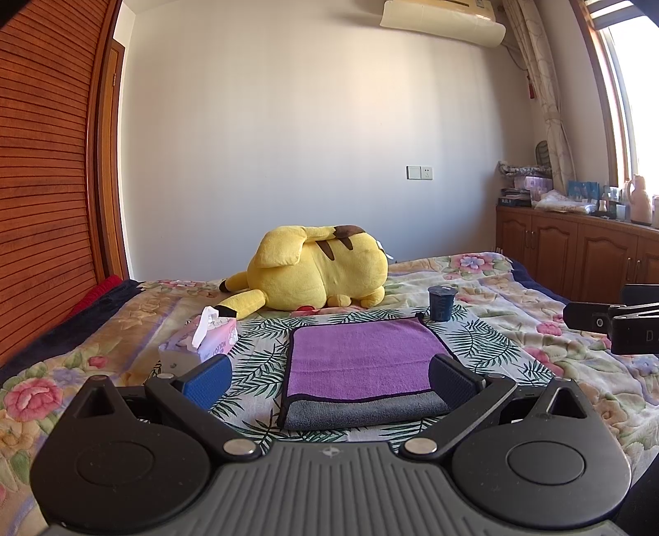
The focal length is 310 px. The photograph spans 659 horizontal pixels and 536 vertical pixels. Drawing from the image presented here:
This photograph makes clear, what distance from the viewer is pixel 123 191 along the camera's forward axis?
159.9 cm

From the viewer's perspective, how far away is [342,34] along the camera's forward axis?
1464mm

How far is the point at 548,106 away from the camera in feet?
4.387

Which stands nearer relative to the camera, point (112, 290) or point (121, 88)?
point (112, 290)

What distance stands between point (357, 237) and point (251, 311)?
353 mm

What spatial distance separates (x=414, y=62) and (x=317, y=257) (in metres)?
1.663

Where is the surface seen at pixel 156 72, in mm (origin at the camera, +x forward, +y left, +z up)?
(1394, 1152, 1393)

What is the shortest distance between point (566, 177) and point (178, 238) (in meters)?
2.461

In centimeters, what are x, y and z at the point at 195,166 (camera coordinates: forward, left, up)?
(162.6, 82.4, 71.8)

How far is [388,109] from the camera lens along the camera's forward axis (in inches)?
64.72

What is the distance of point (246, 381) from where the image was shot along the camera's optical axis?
459 millimetres

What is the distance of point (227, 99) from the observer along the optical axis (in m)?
1.527

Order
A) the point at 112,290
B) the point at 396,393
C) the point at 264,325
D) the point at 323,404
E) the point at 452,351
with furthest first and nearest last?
the point at 112,290 → the point at 264,325 → the point at 452,351 → the point at 396,393 → the point at 323,404

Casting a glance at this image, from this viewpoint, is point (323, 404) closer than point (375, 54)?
Yes

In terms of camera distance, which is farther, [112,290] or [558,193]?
[558,193]

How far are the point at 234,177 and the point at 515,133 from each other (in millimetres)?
1960

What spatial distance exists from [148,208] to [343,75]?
147.3cm

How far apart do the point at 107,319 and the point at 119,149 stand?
1519mm

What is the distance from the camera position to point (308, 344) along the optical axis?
1.881 ft

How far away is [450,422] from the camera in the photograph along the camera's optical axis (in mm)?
68

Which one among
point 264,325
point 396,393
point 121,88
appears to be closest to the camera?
point 396,393

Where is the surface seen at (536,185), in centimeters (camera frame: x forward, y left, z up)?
(153.7, -128.1, 62.6)

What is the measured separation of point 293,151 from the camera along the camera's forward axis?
1.670 metres
